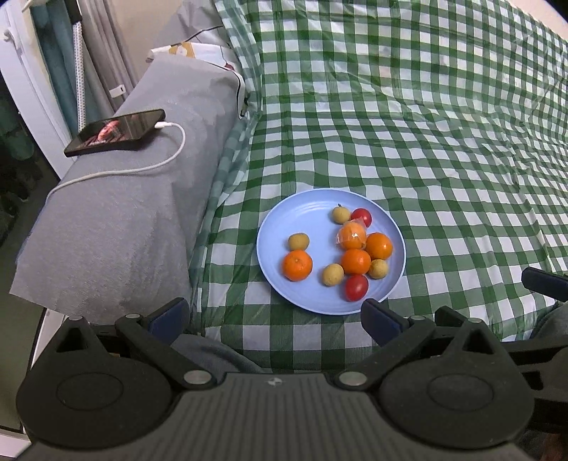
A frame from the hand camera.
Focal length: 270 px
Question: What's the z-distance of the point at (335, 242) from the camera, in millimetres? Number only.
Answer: 358

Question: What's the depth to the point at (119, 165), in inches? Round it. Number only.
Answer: 10

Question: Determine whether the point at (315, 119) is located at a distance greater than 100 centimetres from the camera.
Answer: Nope.

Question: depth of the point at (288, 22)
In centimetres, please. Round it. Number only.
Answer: 49

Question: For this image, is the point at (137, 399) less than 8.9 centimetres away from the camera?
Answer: Yep.

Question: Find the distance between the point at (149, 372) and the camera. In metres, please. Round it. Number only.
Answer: 0.06

